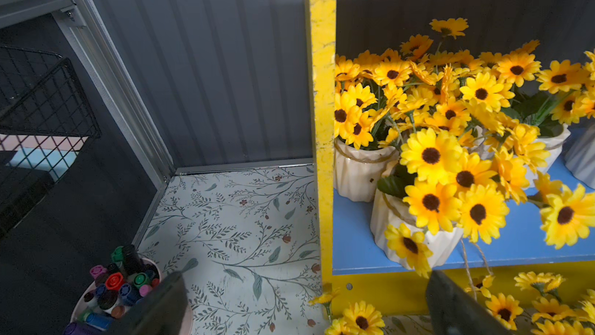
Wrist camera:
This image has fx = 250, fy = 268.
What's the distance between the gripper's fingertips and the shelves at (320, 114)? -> 0.087 m
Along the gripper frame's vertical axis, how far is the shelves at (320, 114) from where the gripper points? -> up: 0.035 m
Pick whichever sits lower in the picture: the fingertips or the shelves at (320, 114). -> the fingertips
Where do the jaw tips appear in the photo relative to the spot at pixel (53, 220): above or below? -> below
